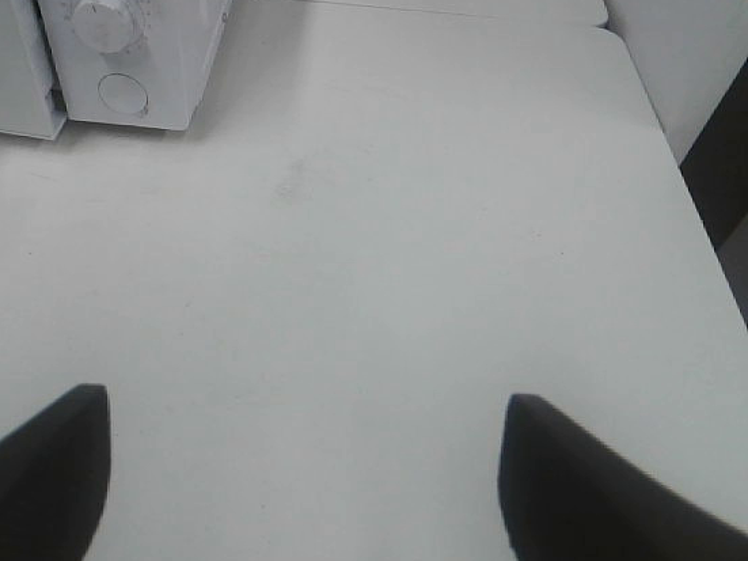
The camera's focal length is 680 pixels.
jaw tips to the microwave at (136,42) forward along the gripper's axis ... 38.8 cm
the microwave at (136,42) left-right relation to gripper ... left
